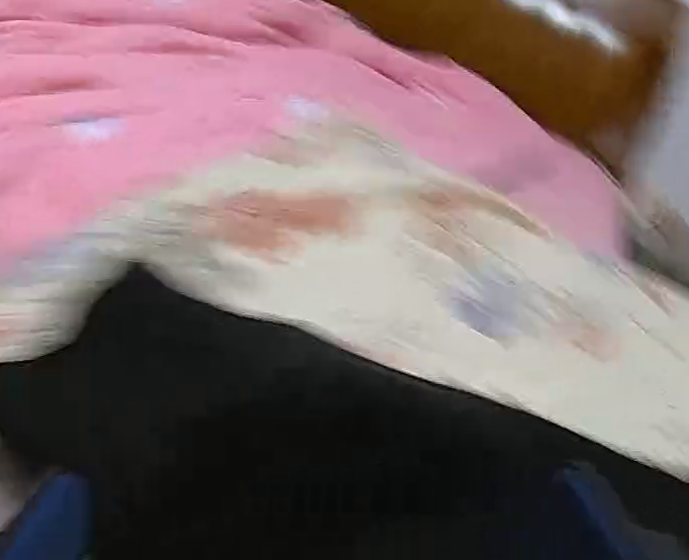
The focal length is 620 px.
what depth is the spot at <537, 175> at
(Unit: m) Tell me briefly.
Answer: Roughly 1.293 m from the viewpoint.
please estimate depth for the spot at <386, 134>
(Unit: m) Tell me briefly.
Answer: 0.725 m from the camera.
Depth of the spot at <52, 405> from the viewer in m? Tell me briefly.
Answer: It's 0.220 m away.
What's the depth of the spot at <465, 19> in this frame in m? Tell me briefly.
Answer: The spot at <465, 19> sits about 1.708 m away.
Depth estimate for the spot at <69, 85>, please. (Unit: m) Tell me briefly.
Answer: The depth is 0.744 m.
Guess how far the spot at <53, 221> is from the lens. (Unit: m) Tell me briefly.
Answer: The spot at <53, 221> sits about 0.483 m away.
